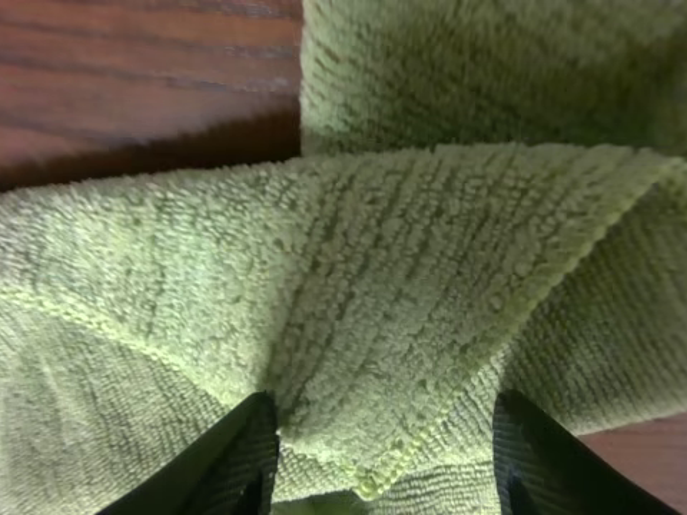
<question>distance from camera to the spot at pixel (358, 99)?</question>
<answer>It's roughly 8.3 cm from the lens.</answer>
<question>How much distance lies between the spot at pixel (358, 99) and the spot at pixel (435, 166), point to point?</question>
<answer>Just about 2.3 cm.</answer>
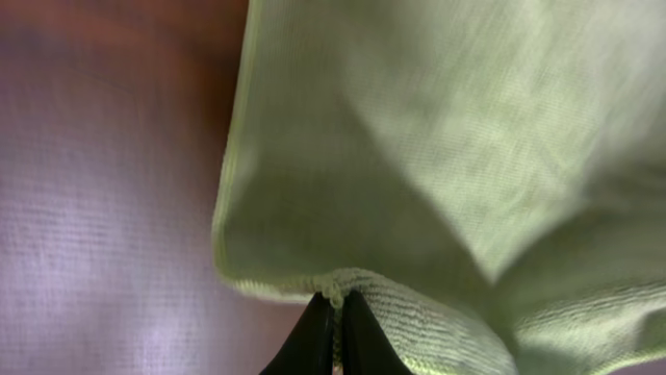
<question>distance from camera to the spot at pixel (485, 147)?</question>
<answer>It's roughly 18.5 cm from the lens.</answer>
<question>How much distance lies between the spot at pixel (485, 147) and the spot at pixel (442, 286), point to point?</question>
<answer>Just about 8.1 cm.</answer>
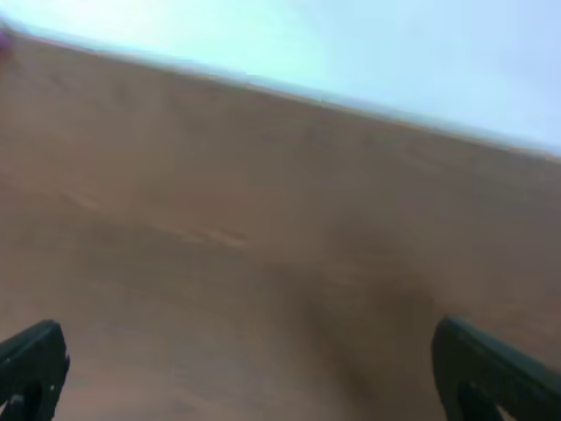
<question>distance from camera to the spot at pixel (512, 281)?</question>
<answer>It's roughly 51.0 cm from the lens.</answer>
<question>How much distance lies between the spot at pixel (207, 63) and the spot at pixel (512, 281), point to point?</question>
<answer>Just about 58.0 cm.</answer>
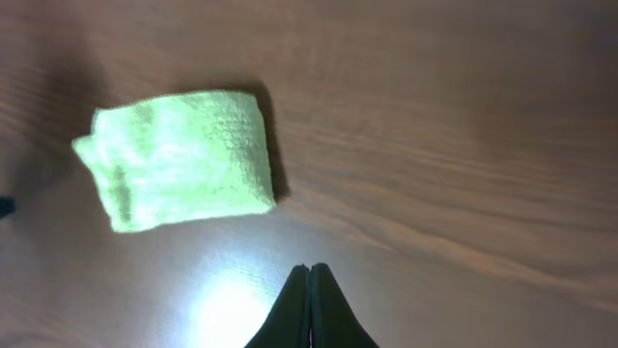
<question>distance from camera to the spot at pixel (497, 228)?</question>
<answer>It's roughly 25.0 cm from the lens.</answer>
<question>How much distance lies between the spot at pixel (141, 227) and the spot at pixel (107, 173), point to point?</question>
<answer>Just about 5.9 cm.</answer>
